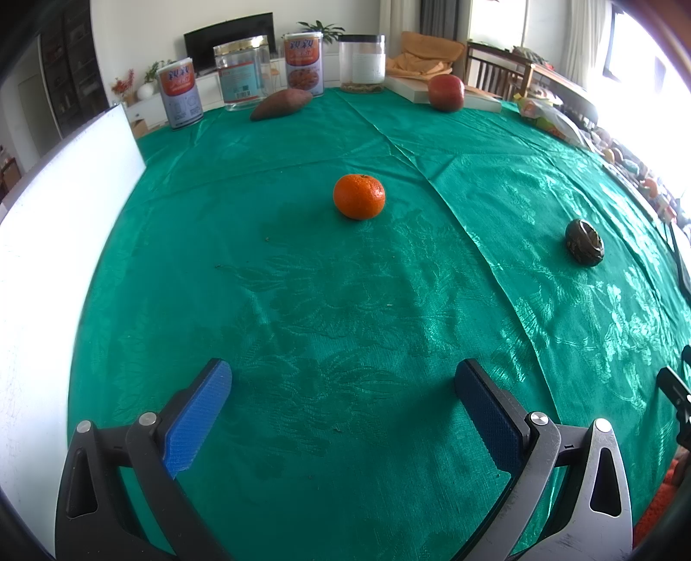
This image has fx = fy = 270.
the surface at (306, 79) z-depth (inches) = 13.2
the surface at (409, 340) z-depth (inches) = 4.8
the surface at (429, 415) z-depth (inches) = 4.0
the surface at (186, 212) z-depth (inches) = 7.2
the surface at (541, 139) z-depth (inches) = 12.7
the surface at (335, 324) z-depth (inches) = 5.0
